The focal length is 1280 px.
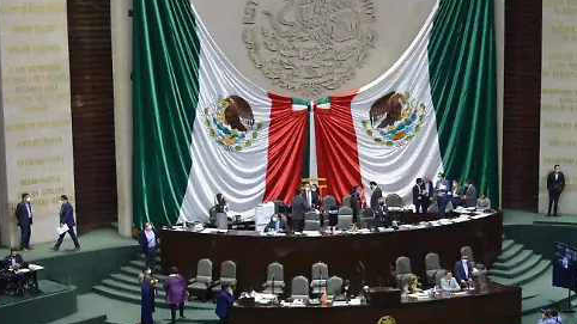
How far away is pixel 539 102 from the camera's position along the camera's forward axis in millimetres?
30933

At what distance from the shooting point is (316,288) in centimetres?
2456

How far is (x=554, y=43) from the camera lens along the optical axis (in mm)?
30386

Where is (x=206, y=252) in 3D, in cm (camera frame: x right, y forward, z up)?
(-167, 2593, -185)

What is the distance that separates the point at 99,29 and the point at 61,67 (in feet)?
4.74

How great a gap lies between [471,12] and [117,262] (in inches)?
398

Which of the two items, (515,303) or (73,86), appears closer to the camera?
(515,303)

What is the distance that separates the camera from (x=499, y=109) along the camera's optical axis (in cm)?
3069

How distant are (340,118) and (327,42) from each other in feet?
6.00

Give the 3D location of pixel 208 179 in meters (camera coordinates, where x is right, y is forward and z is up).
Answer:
(-1.81, 29.01, -0.41)

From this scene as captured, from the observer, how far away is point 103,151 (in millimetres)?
29244

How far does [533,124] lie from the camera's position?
31.1 meters

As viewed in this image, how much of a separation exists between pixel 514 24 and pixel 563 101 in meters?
2.21

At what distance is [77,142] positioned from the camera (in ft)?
94.8

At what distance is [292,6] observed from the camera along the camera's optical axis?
2973cm

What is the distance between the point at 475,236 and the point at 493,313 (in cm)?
298

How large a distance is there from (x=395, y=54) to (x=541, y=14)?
144 inches

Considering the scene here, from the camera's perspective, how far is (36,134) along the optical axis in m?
27.9

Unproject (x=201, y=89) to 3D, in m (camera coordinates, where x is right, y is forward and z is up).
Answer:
(-1.97, 29.08, 1.65)
